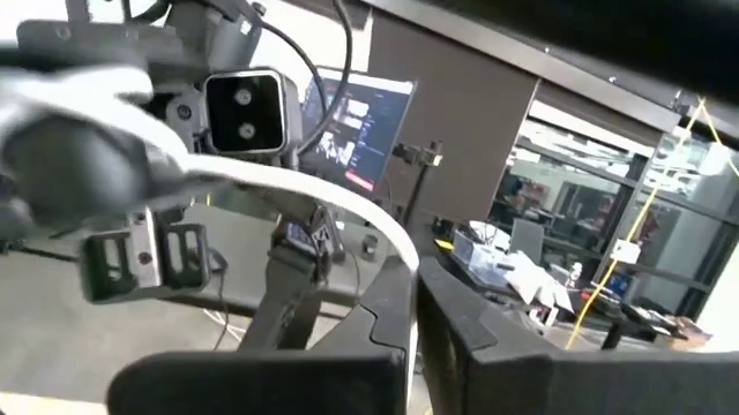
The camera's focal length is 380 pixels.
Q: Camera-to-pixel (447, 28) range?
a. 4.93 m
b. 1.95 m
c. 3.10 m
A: c.
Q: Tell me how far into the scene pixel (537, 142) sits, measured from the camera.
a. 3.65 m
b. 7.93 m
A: a.
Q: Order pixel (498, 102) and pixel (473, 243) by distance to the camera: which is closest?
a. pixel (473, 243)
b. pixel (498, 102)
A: a.
